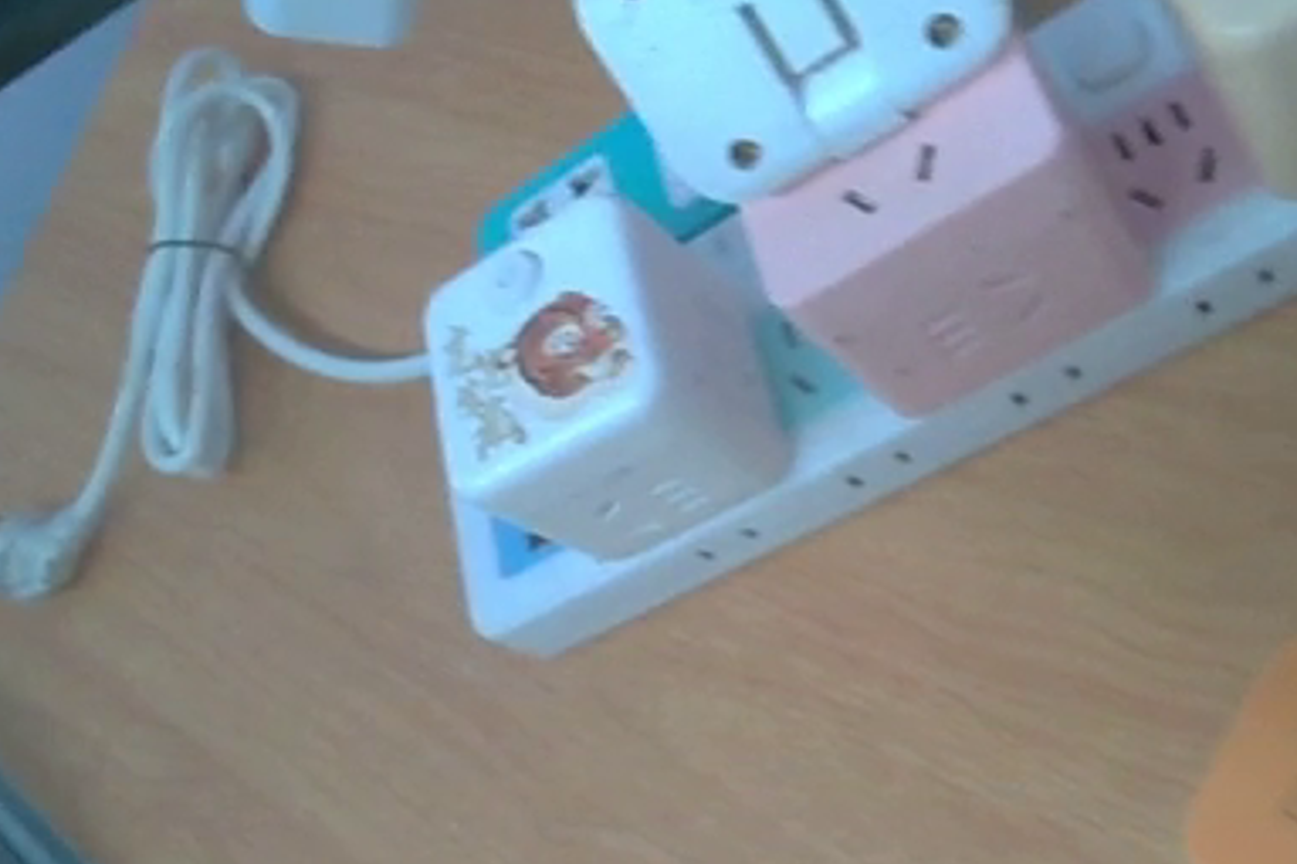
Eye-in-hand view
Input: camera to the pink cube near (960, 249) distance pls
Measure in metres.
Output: approximately 0.238 metres
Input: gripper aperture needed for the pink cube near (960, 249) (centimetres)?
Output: approximately 5.8 centimetres
